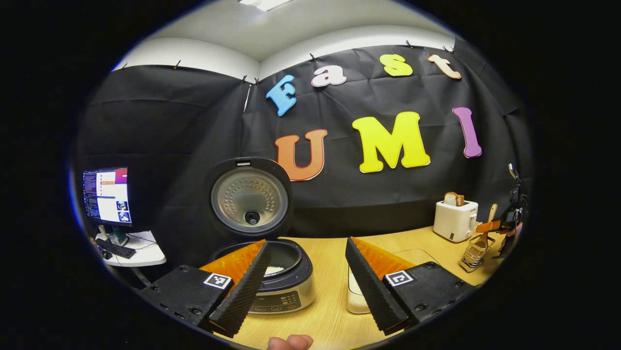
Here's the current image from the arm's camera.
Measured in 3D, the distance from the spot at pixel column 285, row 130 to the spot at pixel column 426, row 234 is 100.7cm.
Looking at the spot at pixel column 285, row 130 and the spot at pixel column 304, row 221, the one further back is the spot at pixel column 285, row 130.
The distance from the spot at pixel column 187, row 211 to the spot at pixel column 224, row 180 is 66.3cm.
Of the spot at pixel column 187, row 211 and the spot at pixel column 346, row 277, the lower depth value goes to the spot at pixel column 346, row 277.
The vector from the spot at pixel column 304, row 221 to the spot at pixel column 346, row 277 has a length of 46.1cm.
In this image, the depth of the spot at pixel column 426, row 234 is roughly 49.4cm.
